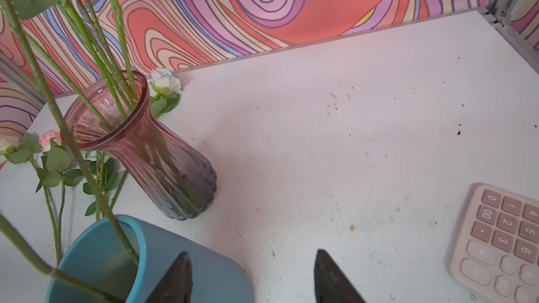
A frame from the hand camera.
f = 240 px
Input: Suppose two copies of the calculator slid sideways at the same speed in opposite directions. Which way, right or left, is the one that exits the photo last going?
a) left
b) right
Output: a) left
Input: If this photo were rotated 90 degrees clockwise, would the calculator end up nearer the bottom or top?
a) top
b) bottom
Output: b) bottom
